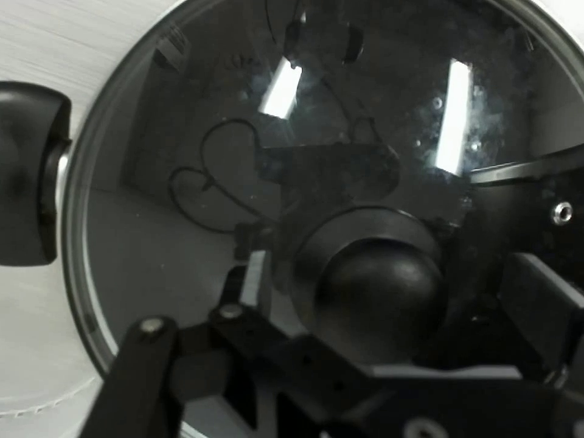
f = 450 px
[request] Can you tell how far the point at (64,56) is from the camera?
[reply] approximately 276 millimeters
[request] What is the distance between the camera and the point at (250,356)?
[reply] approximately 98 millimeters
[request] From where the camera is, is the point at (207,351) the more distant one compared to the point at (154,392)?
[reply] yes
